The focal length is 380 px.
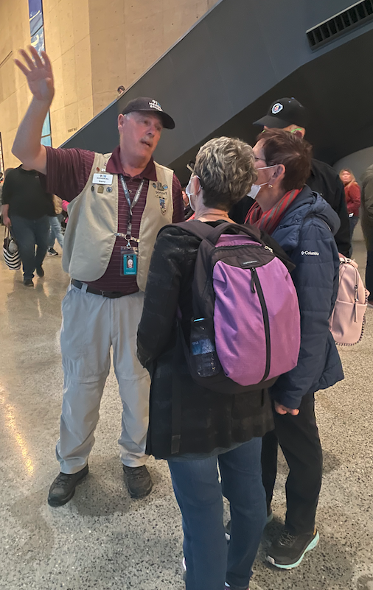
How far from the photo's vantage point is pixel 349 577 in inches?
58.3

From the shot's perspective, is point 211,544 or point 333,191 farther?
point 333,191

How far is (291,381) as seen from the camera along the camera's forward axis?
1.21 m

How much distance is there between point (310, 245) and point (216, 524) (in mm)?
894

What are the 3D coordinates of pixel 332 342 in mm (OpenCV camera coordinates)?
(546, 176, 1410)

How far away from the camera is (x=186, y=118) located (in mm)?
7469

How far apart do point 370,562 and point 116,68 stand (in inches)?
468

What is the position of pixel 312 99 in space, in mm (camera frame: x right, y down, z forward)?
(2103, -3282, 6328)

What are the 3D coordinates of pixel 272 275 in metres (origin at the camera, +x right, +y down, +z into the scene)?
(0.23, -0.05, 1.02)

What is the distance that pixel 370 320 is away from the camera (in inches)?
167

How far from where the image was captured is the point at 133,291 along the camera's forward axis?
1.78 meters

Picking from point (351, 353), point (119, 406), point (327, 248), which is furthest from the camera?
point (351, 353)

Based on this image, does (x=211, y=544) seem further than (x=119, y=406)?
No

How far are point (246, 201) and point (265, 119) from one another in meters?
0.45

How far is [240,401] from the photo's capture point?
3.62 ft

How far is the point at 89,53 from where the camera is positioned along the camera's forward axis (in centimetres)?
1073

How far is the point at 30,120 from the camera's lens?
148cm

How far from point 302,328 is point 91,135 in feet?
31.2

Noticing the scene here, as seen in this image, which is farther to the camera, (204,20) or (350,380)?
(204,20)

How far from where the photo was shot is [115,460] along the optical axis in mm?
2139

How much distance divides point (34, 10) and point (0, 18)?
4.65m

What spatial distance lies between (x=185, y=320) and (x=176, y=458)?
15.7 inches

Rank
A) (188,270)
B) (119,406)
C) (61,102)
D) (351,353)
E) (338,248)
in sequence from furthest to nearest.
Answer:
(61,102) > (351,353) > (119,406) > (338,248) > (188,270)
